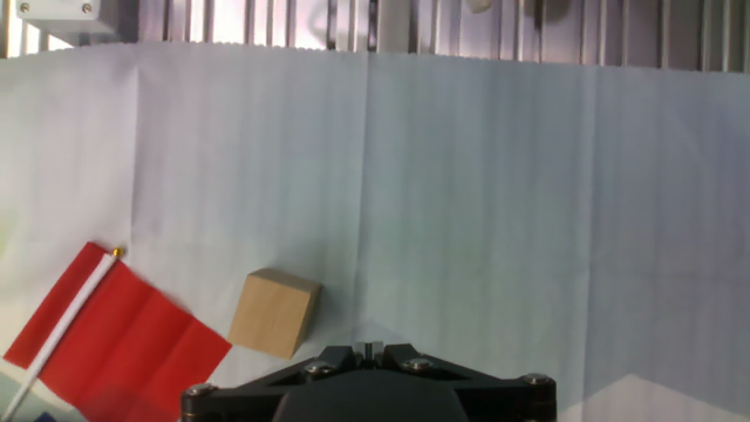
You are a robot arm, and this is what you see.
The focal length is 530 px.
For someone facing the camera, would it be right to tell them the cube at (x=279, y=294) is on their right compared to the red flag?
=> no
In a photo editor, should I drag the cube at (x=279, y=294) right or left to bring it horizontally closer to the red flag?
=> left
